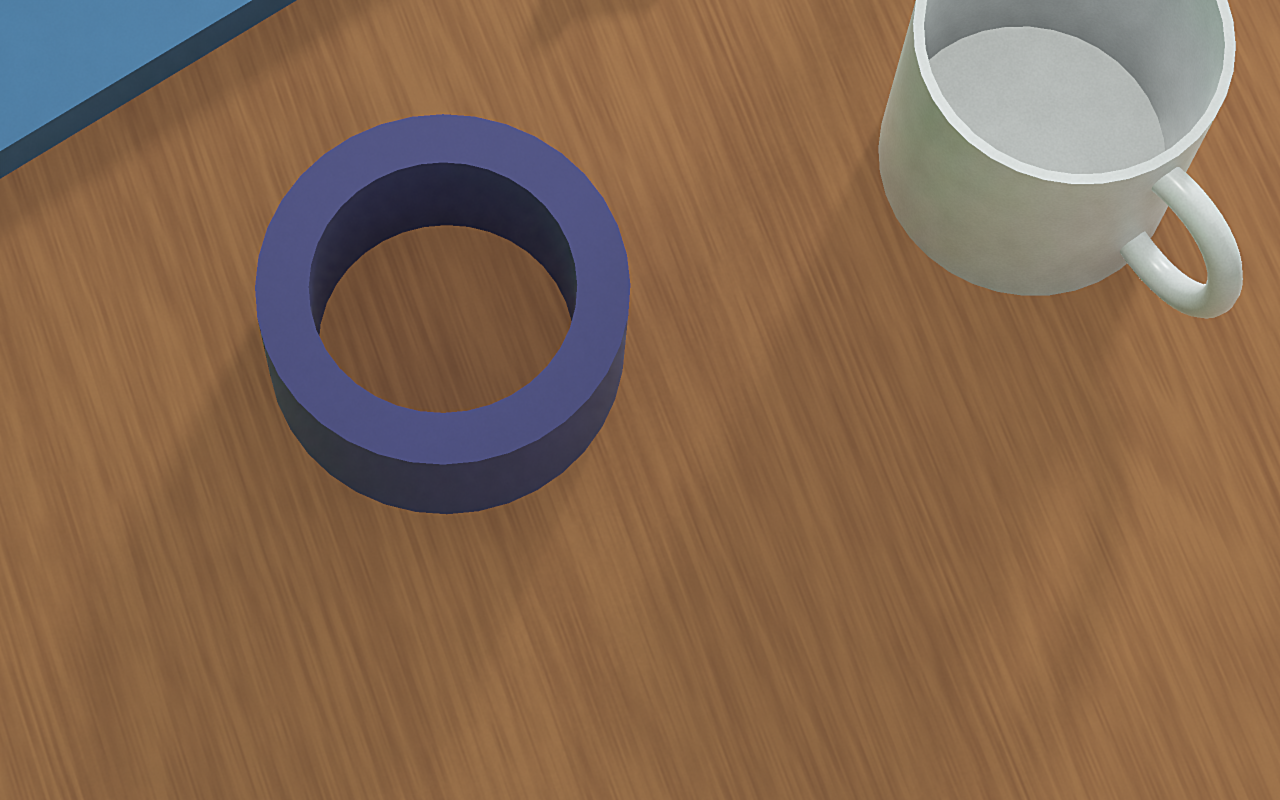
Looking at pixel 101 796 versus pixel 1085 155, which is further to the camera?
pixel 1085 155

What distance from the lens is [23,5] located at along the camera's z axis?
3.064ft

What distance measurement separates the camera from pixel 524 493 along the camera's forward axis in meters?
0.905

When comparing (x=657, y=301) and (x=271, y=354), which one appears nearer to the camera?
(x=271, y=354)

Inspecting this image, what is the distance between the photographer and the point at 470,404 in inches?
36.08

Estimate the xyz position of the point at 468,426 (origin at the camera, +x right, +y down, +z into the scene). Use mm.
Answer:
(-48, 7, 864)

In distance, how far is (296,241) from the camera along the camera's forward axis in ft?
2.885

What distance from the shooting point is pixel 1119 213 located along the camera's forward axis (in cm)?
88.0

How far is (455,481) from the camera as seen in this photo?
0.876 metres

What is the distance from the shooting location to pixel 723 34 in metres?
0.959

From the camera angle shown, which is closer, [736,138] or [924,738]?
[924,738]

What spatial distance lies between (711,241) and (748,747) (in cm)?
15.6

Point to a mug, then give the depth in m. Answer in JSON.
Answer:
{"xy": [1064, 119], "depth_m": 0.950}

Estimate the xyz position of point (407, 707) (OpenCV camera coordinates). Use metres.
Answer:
(-0.067, 0.088, 0.886)

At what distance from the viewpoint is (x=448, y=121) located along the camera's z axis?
89.3cm

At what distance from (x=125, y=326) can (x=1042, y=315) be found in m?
0.275

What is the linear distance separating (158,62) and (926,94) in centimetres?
23.7
